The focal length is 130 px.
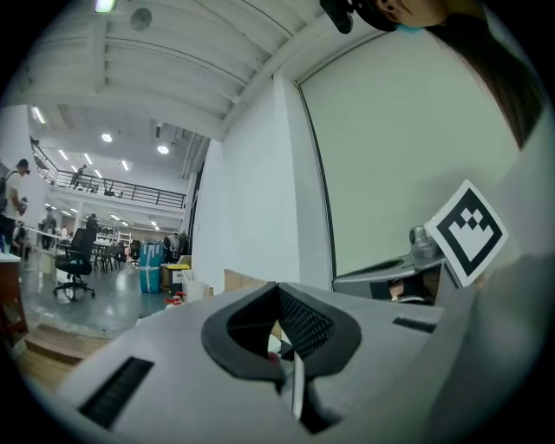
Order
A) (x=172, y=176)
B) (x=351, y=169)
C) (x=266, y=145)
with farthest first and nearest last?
(x=172, y=176) > (x=266, y=145) > (x=351, y=169)

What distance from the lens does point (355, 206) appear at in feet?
1.74

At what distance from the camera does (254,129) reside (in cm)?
97.9

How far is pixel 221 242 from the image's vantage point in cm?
106.7

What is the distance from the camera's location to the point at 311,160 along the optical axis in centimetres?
67.1

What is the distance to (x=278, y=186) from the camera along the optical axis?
572 mm

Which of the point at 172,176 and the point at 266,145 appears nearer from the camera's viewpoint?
the point at 266,145

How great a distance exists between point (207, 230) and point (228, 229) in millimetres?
686

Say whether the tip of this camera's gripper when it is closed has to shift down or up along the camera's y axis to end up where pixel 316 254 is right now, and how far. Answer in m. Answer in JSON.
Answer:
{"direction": "down", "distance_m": 0.091}

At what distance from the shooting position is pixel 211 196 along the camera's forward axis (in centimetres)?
159.5

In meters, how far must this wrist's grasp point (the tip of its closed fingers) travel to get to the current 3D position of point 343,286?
0.09

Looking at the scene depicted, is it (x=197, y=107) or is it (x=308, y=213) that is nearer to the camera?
(x=308, y=213)

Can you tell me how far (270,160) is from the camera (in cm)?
70.1

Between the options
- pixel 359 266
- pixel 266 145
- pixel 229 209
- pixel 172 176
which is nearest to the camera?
pixel 359 266

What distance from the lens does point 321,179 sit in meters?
0.67

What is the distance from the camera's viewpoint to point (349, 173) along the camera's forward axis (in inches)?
22.19

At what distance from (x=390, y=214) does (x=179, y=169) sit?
832.7cm

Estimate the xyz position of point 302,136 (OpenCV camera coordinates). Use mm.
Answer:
(143, -472, 658)

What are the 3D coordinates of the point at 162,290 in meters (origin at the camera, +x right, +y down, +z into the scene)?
(-2.190, 1.362, 1.845)

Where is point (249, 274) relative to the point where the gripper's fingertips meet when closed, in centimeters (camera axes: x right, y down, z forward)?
(-15.9, 24.5, 56.7)

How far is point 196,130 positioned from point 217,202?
117.1 centimetres

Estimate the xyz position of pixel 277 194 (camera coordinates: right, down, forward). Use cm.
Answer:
(0.5, -12.1, 61.3)

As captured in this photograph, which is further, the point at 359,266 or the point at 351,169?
the point at 351,169

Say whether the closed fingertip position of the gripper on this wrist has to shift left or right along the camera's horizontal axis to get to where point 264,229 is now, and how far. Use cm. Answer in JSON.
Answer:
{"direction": "left", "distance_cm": 6.6}

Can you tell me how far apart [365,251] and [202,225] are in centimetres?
195.5

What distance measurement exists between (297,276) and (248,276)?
1.162ft

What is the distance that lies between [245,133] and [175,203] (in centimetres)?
657.2
